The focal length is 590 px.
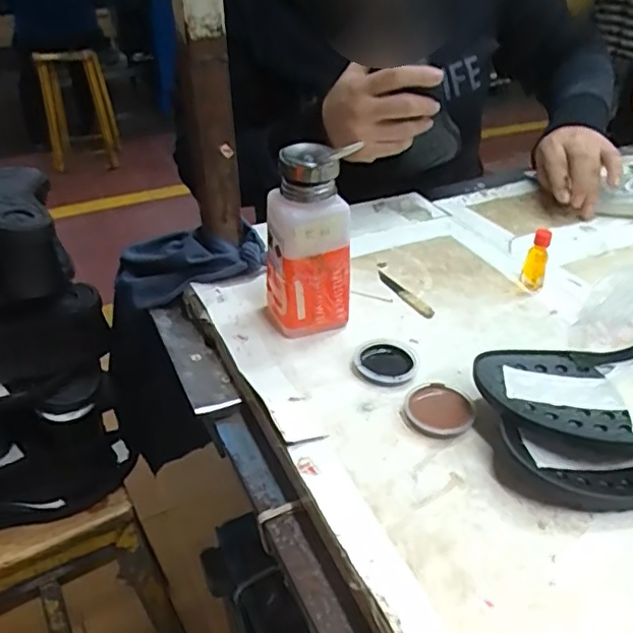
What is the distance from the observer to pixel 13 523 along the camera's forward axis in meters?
0.58

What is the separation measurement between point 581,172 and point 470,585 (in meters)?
0.47

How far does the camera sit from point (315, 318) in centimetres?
44.9

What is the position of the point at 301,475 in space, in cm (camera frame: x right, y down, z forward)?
(-0.9, 9.5, 35.1)

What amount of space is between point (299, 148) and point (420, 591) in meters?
0.28

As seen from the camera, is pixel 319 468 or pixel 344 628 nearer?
pixel 344 628

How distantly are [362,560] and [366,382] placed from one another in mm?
134

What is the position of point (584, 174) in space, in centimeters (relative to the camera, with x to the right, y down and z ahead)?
(27.9, -14.8, 61.1)

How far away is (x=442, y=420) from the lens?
1.239 ft

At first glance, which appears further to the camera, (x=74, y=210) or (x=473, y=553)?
(x=74, y=210)

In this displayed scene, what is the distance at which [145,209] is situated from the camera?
2.78 metres

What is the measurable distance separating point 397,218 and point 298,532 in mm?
373

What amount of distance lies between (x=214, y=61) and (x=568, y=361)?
32.6 cm

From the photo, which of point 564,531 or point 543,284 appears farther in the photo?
point 543,284

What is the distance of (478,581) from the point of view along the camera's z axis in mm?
297

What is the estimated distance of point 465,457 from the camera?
361 mm

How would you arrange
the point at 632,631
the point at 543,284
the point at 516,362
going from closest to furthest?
the point at 632,631 → the point at 516,362 → the point at 543,284

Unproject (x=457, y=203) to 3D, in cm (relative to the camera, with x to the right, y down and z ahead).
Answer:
(16.0, -12.9, 66.6)

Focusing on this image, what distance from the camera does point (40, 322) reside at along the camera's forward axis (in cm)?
50.6

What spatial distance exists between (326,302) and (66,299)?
0.24 m

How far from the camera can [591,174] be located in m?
0.61

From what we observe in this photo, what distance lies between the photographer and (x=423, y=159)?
0.67 metres

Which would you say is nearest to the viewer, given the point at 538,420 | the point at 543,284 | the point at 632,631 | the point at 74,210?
the point at 632,631
